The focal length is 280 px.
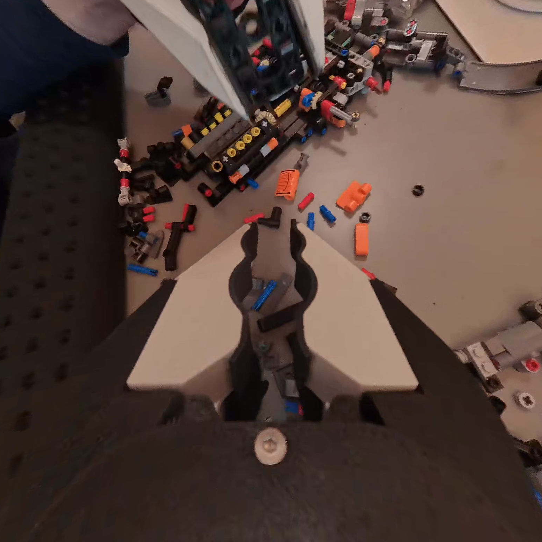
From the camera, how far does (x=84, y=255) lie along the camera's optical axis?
20.4cm

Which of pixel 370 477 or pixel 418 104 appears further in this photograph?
pixel 418 104

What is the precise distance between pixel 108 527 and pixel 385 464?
0.043 m

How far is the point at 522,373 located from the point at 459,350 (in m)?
0.036

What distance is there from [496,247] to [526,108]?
4.93 inches

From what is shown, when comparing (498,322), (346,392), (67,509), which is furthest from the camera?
(498,322)

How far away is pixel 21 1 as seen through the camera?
194mm

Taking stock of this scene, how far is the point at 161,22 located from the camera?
9.1 centimetres

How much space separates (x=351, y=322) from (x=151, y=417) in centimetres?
5.3

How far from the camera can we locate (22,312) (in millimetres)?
197

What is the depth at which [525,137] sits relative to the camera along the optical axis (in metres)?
0.200

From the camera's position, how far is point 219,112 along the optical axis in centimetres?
21.0

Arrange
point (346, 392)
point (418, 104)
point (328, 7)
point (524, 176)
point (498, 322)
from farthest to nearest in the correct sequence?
point (328, 7) → point (418, 104) → point (524, 176) → point (498, 322) → point (346, 392)

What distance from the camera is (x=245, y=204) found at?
0.722 ft

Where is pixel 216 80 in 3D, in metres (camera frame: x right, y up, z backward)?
(-0.020, 0.069, -0.096)

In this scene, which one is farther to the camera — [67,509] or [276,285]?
[276,285]

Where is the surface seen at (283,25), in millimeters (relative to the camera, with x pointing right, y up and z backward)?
(4, 81, -87)

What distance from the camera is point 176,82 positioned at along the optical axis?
0.278m

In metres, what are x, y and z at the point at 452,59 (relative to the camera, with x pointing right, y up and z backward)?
(0.148, 0.173, -0.215)

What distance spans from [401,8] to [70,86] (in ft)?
1.053

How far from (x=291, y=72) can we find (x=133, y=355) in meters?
0.106

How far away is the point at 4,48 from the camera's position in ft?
0.732

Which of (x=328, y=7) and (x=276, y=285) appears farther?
(x=328, y=7)
